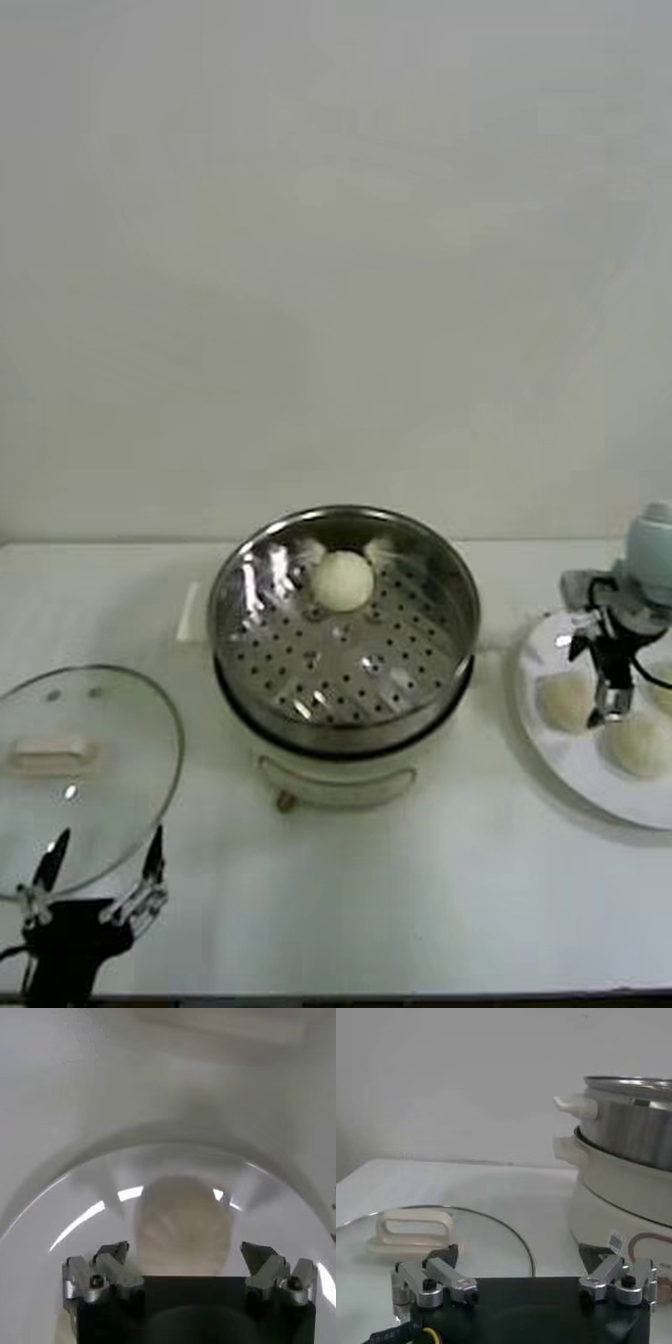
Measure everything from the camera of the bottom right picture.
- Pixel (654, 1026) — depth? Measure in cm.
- The depth is 59.4 centimetres.
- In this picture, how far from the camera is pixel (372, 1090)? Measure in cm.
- Depth: 66.1 centimetres.
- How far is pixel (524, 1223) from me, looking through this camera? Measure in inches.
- Roughly 18.3 inches from the viewpoint.
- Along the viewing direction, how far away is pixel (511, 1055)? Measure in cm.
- Around 62.5 centimetres.
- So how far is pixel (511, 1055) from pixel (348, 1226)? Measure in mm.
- Around 449 millimetres, point to point.
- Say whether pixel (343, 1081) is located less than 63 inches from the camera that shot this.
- yes
